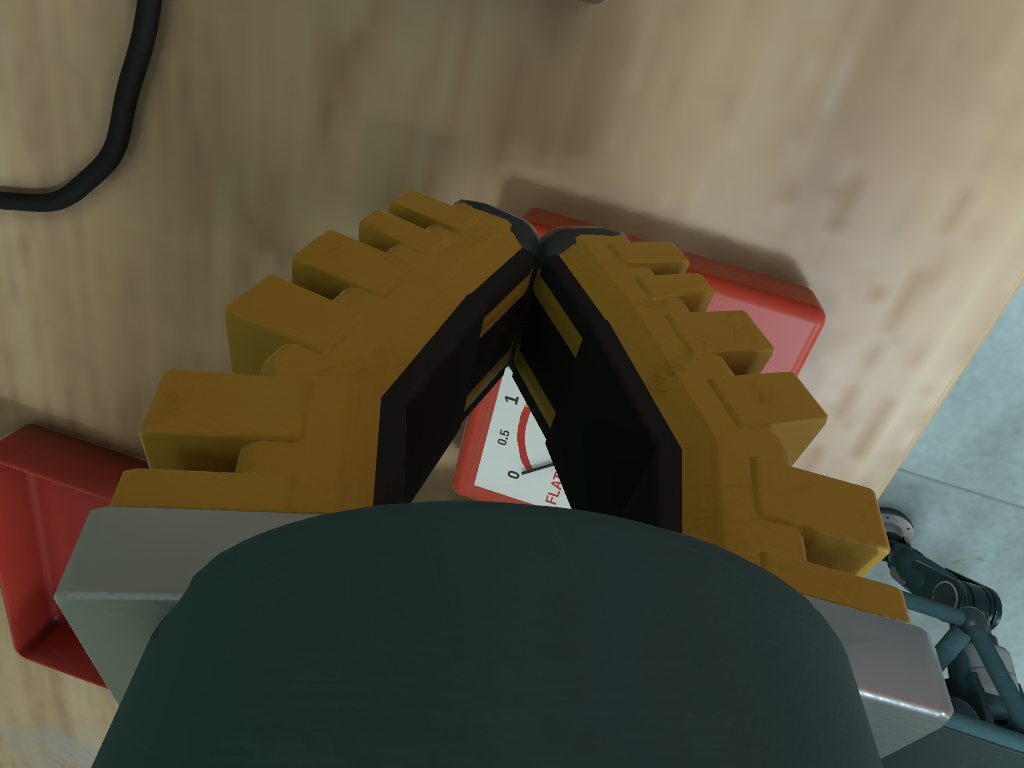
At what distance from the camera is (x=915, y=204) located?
172 mm

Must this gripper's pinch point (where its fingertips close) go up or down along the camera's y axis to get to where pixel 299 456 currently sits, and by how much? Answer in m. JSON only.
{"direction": "down", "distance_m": 0.019}

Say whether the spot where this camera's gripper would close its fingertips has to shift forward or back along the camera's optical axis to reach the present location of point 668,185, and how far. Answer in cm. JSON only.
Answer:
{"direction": "forward", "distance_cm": 6.4}

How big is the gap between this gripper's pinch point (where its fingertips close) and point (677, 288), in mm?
28

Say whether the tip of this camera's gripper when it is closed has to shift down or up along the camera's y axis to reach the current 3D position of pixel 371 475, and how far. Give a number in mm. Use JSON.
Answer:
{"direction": "down", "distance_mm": 21}

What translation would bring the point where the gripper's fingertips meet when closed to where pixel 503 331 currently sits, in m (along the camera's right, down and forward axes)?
(-0.003, 0.003, -0.006)

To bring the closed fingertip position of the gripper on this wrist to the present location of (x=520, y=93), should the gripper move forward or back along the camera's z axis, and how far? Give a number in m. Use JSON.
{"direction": "forward", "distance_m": 0.061}

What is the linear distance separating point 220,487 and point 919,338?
191 millimetres

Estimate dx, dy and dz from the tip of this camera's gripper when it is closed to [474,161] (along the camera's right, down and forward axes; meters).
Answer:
(-0.013, -0.053, 0.072)

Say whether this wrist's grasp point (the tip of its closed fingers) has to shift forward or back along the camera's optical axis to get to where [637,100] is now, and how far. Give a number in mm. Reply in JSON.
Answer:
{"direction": "forward", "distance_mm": 56}

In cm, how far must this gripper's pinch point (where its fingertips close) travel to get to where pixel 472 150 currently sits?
9.1

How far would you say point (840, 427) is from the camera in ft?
0.669

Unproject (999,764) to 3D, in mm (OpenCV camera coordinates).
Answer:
(503, 392, 679)

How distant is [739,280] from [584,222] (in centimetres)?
4.5

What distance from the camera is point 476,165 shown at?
0.190 m

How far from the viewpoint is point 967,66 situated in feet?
0.512

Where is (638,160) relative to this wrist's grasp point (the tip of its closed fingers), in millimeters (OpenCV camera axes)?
(33, -50, 63)

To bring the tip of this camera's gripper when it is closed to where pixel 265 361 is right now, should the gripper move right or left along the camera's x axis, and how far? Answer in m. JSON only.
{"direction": "left", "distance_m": 0.033}

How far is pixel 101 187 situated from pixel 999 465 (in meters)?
1.251

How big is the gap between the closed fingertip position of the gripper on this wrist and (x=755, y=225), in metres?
0.097
